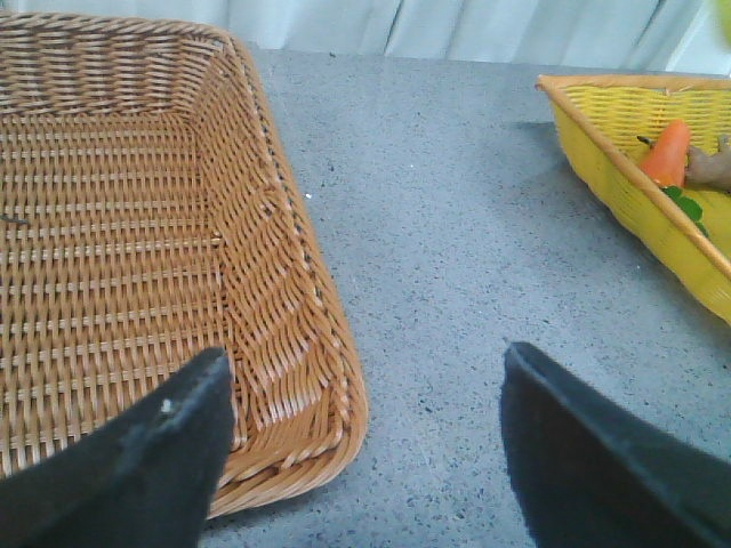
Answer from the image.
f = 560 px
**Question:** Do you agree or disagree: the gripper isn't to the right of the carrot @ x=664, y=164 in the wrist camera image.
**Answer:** agree

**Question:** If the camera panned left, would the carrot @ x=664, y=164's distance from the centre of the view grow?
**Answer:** yes

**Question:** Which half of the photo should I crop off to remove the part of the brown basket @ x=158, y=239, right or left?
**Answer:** left

